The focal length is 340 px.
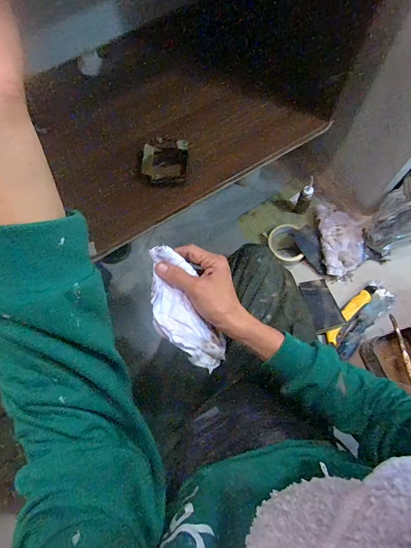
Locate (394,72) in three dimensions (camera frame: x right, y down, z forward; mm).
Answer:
(347, -371, 617)

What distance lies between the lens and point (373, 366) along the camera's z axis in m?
0.677

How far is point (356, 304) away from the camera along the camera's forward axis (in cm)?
73.3

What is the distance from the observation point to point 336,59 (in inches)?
22.23

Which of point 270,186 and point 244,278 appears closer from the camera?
point 244,278

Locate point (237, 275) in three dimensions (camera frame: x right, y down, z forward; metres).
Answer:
(0.064, 0.003, 0.675)

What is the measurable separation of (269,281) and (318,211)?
285 millimetres

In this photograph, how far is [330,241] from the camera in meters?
0.775

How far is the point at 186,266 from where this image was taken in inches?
17.32

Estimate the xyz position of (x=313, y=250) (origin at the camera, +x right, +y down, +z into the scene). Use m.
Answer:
(0.255, -0.055, 0.793)

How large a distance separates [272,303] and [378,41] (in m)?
0.516

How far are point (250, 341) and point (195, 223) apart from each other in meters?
0.486

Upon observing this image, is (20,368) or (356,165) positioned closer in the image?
(20,368)

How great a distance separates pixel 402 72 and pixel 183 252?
0.533 metres

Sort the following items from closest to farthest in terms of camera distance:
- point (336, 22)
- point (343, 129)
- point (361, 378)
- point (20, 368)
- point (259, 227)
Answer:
point (20, 368) → point (361, 378) → point (336, 22) → point (343, 129) → point (259, 227)

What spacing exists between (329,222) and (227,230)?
9.89 inches

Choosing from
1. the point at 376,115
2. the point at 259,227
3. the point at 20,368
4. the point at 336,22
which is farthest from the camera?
the point at 259,227

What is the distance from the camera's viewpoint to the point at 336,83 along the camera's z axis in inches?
23.74

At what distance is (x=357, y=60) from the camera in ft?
2.155

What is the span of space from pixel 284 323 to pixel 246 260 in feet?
0.480

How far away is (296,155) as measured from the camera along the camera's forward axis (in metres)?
0.832

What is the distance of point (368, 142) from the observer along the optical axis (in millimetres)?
724

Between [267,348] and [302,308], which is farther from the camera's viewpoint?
[302,308]
